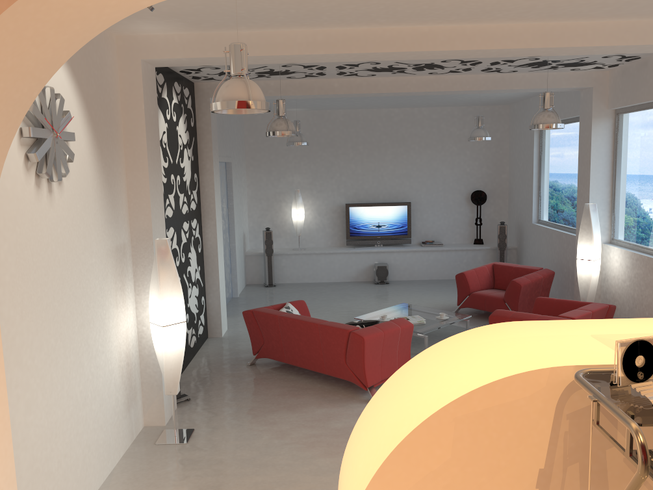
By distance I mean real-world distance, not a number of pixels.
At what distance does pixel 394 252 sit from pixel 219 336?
15.5 ft

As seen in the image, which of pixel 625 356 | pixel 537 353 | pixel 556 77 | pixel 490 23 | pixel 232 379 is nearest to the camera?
pixel 625 356

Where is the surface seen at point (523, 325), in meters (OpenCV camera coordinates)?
(0.74, 0.30, 2.17)

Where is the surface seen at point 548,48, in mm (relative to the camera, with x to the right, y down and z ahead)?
(1900, -1680, 4915)

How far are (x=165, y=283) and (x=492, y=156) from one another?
8887 mm

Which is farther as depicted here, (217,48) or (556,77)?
(556,77)

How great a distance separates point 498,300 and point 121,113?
579cm

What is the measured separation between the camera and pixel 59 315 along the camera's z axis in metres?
3.78

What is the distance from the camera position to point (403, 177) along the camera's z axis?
39.6 feet

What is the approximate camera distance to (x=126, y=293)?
500 centimetres

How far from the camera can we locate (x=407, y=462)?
1.78 meters

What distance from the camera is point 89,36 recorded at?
2.07 metres

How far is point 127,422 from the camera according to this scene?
195 inches

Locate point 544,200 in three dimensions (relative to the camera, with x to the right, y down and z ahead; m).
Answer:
(3.94, -0.80, 10.37)

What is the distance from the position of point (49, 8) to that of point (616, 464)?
2225mm

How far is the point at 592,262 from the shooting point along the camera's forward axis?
7441mm

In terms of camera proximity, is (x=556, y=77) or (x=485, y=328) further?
(x=556, y=77)

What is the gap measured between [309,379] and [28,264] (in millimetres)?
3678

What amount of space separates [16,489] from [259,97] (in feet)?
7.81

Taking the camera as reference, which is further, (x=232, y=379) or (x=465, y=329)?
(x=465, y=329)

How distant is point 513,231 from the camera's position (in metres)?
11.8

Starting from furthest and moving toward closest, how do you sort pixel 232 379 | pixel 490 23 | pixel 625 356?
1. pixel 232 379
2. pixel 490 23
3. pixel 625 356

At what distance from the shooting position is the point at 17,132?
3333mm
